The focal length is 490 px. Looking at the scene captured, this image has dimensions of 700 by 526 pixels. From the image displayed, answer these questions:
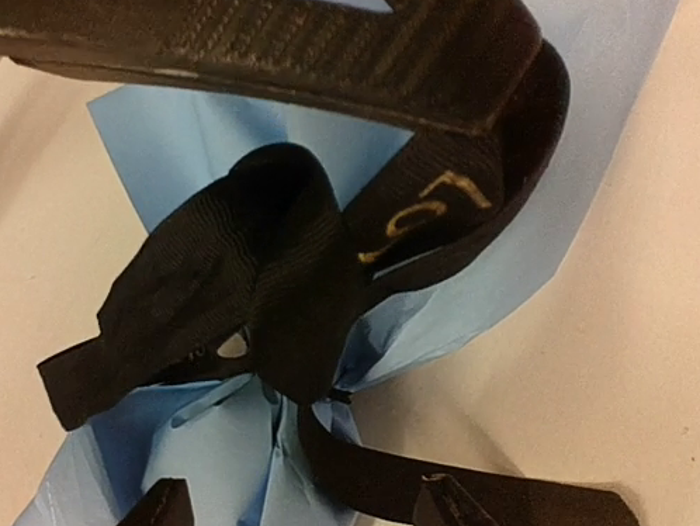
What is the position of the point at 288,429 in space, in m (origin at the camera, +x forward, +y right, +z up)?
(0.151, -0.019, -0.054)

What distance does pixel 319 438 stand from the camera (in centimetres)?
15.7

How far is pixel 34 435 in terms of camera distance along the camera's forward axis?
0.821ft

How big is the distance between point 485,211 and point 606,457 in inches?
6.10

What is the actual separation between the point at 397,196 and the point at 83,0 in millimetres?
47

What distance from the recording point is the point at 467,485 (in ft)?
0.574

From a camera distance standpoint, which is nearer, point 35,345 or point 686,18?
point 686,18

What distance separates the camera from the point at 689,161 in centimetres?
19.1

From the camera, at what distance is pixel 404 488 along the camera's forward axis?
173 millimetres

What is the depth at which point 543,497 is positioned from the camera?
0.543 feet

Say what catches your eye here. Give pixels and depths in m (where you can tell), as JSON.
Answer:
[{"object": "dark bar", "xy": [286, 26], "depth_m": 0.046}, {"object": "loose knot", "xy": [271, 259]}]

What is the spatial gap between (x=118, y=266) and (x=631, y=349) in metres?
0.276

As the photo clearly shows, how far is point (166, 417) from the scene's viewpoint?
0.517ft

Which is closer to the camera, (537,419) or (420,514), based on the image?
(420,514)

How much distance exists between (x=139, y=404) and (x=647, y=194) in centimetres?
22.9

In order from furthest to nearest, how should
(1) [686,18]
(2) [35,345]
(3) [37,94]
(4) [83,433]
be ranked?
(3) [37,94] > (2) [35,345] > (1) [686,18] > (4) [83,433]

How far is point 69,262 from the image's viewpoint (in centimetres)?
28.7

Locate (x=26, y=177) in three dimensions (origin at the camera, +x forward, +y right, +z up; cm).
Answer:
(34.3, -27.4, 7.3)
